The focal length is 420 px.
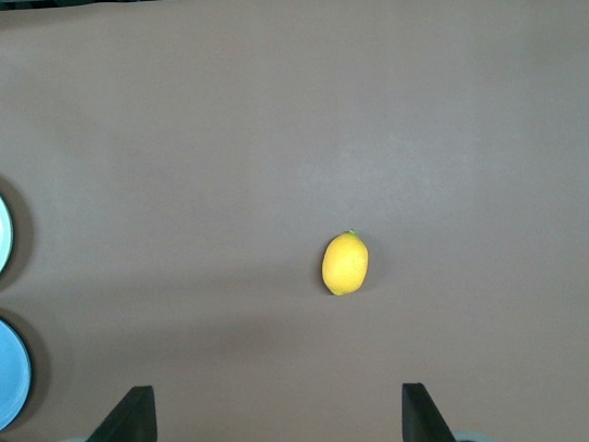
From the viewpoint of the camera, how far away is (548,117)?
60.4 centimetres

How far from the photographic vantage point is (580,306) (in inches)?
23.69

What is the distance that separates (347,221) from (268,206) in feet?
0.388

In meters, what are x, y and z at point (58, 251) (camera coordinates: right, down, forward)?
(-0.354, 0.046, 0.634)

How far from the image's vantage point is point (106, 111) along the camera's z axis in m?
0.632

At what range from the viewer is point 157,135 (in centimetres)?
62.8

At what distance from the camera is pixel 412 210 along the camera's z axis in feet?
2.012

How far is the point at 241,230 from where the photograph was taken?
24.55 inches

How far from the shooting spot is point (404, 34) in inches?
24.14

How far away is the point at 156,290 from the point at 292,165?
274 mm

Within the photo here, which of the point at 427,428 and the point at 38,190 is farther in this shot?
the point at 38,190

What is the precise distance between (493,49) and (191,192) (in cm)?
48.8

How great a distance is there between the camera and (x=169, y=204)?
0.628 metres

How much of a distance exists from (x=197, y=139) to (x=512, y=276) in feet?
1.662

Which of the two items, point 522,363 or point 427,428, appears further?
point 522,363

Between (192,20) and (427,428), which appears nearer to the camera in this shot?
(427,428)

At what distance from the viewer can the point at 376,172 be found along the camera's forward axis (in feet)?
2.019

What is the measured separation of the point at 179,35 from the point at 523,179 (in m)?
0.547

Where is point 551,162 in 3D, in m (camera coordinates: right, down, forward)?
(0.377, -0.086, 0.604)

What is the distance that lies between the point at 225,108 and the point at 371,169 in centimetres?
23.3

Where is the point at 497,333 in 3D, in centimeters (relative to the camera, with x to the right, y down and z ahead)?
(30.2, 16.8, 60.7)
